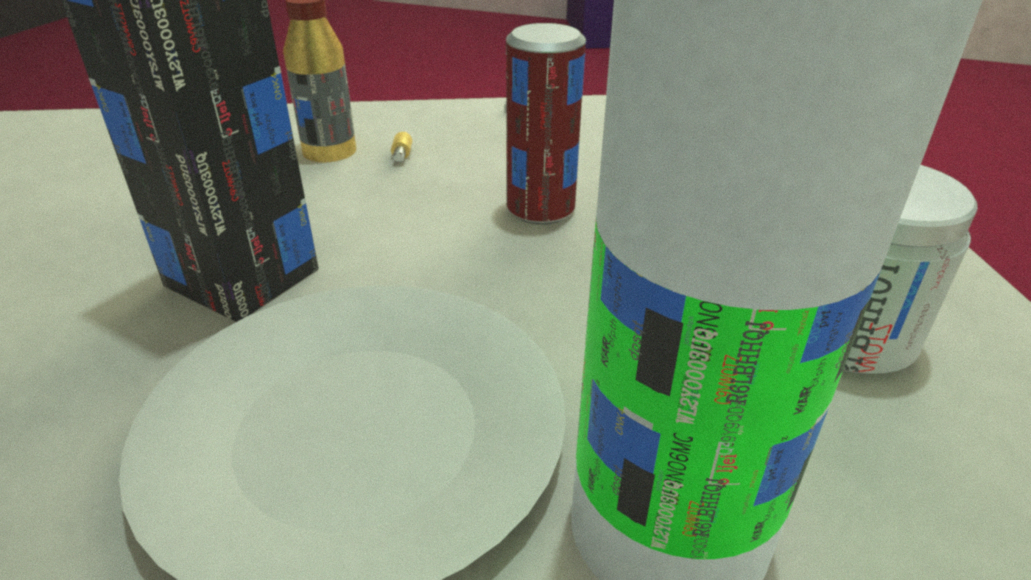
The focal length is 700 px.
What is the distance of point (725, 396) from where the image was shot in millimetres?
208

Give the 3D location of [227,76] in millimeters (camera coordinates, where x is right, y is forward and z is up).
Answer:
(-151, 368, 112)

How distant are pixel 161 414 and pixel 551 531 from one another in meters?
0.199

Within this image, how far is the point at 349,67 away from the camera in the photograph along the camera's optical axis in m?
2.768

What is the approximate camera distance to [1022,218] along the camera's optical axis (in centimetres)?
183.4

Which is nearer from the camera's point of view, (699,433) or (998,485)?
(699,433)

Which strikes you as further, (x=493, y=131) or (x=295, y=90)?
(x=493, y=131)

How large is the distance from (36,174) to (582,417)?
55.3cm

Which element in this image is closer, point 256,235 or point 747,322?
point 747,322

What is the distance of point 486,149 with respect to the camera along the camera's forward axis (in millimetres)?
632

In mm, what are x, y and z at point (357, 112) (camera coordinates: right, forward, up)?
(-158, 701, 178)

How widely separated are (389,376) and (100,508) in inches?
5.76

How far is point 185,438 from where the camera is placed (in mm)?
339

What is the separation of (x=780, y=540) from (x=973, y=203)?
195 millimetres

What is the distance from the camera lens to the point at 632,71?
17.7cm

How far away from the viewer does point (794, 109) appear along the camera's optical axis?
0.513ft

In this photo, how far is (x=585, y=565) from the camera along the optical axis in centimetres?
29.8
